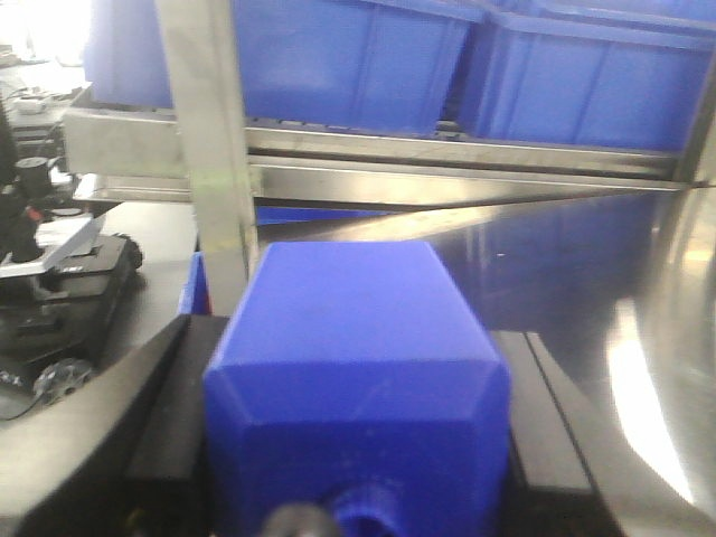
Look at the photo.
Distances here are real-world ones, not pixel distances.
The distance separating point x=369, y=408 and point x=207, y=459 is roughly 1.0 inches.
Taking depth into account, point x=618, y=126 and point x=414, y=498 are 29.8 inches apart.
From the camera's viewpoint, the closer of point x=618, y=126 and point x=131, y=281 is point x=618, y=126.
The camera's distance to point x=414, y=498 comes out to 2.9 inches.
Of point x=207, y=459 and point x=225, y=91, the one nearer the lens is point x=207, y=459.
